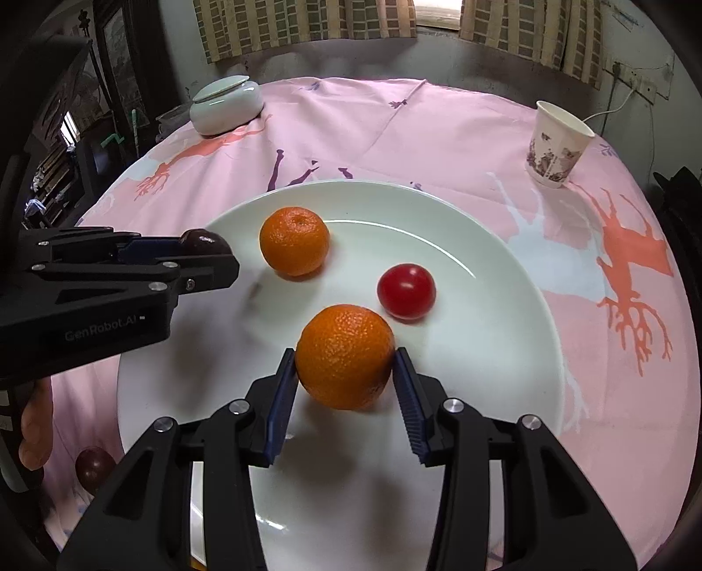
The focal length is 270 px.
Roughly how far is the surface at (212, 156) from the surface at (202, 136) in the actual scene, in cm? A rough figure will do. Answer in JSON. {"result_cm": 15}
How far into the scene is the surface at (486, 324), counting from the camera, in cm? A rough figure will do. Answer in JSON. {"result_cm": 14}
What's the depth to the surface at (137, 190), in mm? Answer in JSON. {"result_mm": 309}
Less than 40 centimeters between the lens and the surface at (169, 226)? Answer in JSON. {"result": true}
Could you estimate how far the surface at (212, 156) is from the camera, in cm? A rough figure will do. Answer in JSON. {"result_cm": 31}
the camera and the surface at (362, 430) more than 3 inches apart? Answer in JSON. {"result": true}
